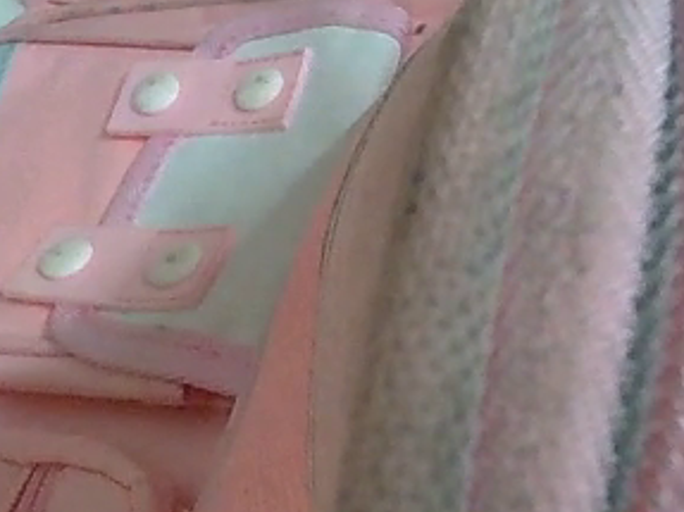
The spot at pixel (463, 194) is how far from the camera? Answer: 6.9 centimeters
8 centimeters — is the spot at pixel (585, 451) closer than that to the camera? Answer: yes
Tell me how far into the scene the spot at pixel (106, 198) sits, measured from the camera. Answer: 25.3 centimeters
what's the real distance the spot at pixel (218, 94) to the spot at pixel (463, 194) Answer: 20.5 centimeters
